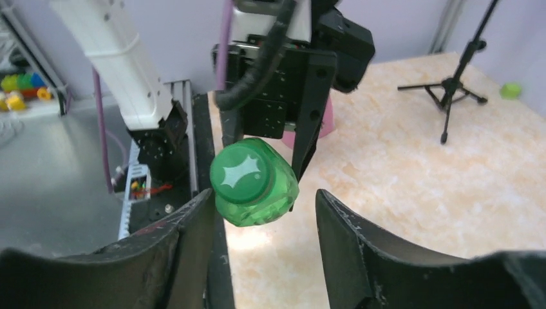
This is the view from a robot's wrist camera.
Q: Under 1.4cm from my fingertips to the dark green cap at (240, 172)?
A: No.
